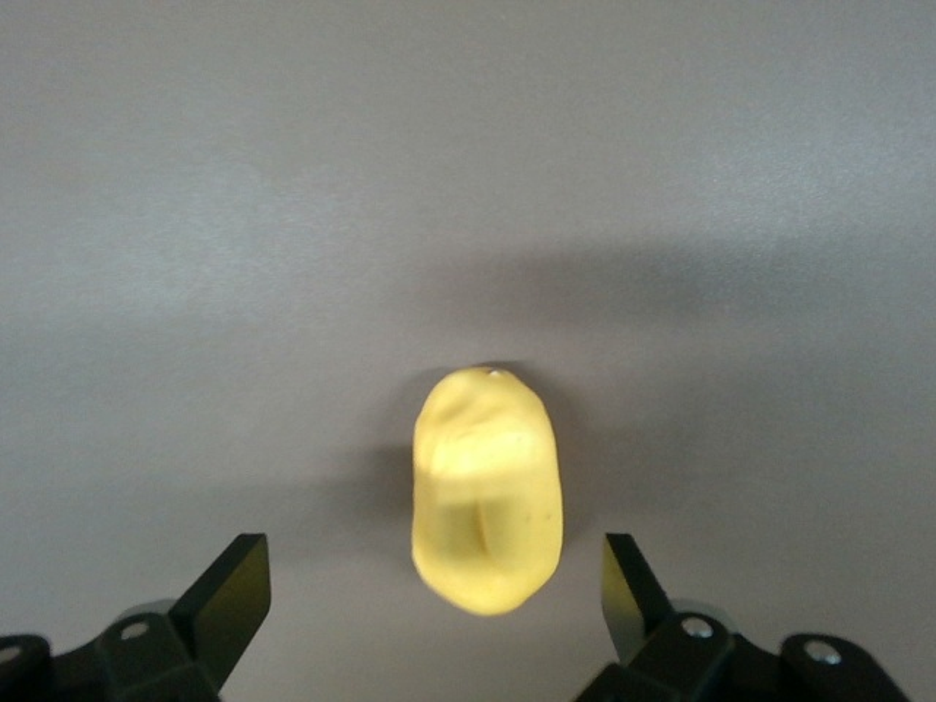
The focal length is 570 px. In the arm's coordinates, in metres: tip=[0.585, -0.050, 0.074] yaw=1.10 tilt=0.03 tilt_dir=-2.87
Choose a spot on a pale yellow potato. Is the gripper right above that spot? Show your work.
Pale yellow potato: at (486, 467)
Going straight down, the gripper lands at: (444, 531)
Gap right in the image ≈ 0.015 m
Gap up in the image ≈ 0.024 m
Image right, in the arm's axes = (cos(yaw), sin(yaw)) = (cos(1.10), sin(1.10)) = (0.454, 0.891)
Image up, in the arm's axes = (-sin(yaw), cos(yaw)) = (-0.891, 0.454)
Move = gap right * image right + gap up * image up = 0.015 * (0.454, 0.891) + 0.024 * (-0.891, 0.454) = (-0.015, 0.024) m
Target = tip + move = (0.585, -0.050) + (-0.015, 0.024) = (0.570, -0.026) m
Length of the move = sqrt((-0.015)^2 + 0.024^2) = 0.028 m
Lined up (within 0.02 m)? 0.028 >= 0.02, so no
